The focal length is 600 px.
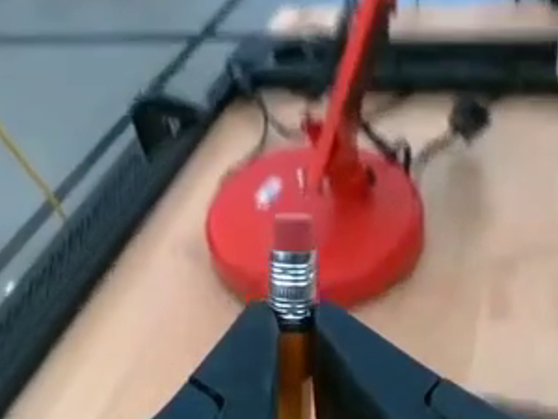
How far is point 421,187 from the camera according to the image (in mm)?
452

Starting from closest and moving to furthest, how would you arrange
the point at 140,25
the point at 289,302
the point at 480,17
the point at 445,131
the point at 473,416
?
the point at 473,416, the point at 289,302, the point at 445,131, the point at 480,17, the point at 140,25

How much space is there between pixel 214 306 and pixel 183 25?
2.75 metres

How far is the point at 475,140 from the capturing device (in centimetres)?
48.2

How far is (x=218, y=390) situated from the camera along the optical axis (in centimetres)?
7.1

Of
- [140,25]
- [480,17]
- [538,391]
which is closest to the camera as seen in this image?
[538,391]

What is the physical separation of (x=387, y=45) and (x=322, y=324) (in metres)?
0.53

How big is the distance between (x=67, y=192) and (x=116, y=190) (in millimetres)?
1633

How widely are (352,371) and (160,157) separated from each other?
469 mm

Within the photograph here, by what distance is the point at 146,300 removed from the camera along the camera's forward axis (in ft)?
1.35

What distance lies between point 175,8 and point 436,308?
9.964ft

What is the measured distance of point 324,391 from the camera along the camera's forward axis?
9.1 cm

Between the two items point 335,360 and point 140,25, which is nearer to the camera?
point 335,360

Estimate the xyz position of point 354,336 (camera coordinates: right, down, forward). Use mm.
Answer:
(11, 19, 90)

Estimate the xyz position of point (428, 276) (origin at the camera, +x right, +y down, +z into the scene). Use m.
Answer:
(0.093, 0.042, 0.387)

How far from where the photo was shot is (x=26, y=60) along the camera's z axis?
2.99 meters

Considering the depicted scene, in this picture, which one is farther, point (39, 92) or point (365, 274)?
point (39, 92)

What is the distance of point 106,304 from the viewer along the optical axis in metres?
0.42

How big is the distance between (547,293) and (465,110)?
0.507 ft

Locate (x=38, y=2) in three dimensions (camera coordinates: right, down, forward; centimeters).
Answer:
(-149.4, -127.7, 363.8)

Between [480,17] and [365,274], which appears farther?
[480,17]

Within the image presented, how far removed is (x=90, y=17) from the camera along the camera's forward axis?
327.3 centimetres

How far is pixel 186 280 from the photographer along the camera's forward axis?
42.0cm
